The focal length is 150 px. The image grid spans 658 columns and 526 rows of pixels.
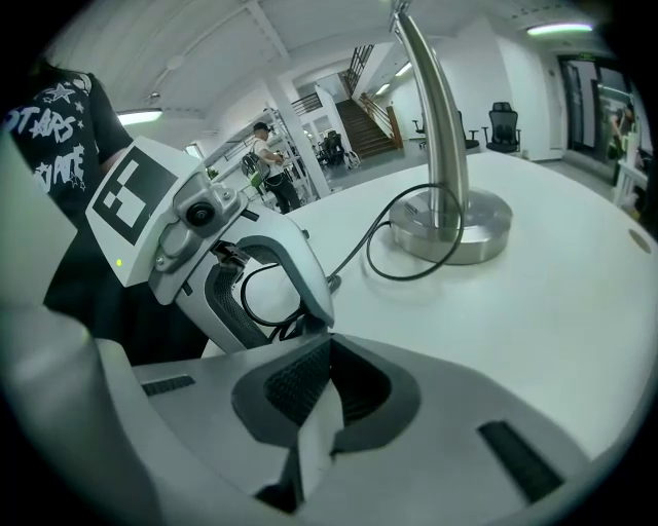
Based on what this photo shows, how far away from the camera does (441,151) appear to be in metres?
0.108

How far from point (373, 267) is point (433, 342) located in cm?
8.9

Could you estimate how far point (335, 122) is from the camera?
346.8cm

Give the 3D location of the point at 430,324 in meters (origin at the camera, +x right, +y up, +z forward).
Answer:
(0.074, -0.050, 0.099)

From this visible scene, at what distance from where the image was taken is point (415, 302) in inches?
4.60

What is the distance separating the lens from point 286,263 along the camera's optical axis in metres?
0.105

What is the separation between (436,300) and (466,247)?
54 millimetres

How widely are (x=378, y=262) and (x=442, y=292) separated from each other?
0.234 ft

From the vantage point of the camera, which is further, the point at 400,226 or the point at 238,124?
the point at 238,124

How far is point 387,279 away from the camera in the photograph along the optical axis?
0.145 meters

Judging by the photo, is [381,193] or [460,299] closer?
[460,299]

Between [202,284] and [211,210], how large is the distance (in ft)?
0.164

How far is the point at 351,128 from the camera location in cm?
363.8

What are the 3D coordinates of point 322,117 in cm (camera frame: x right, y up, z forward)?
(-24.7, 401.1, 352.8)

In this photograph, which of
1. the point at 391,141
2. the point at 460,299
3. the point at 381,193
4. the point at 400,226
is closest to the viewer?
the point at 460,299

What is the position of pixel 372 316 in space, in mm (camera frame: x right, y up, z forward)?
(35, -50, 123)

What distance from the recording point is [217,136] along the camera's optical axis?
9.020 ft

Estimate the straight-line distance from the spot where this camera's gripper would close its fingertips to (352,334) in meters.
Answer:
0.029

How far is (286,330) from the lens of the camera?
0.141 m

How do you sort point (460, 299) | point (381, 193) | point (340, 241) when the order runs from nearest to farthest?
point (460, 299) → point (340, 241) → point (381, 193)

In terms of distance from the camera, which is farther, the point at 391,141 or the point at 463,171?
the point at 391,141

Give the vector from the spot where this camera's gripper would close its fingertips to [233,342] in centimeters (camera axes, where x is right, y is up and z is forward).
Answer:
(-5.8, -0.4, -2.0)

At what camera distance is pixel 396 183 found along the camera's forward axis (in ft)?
1.138

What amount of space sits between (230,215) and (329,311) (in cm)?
9.9

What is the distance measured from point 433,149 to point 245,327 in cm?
22.2

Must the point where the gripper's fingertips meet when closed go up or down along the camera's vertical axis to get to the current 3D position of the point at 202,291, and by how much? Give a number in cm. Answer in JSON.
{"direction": "up", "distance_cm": 3.0}

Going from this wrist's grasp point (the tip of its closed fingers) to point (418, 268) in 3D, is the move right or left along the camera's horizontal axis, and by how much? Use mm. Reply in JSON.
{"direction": "right", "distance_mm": 93}
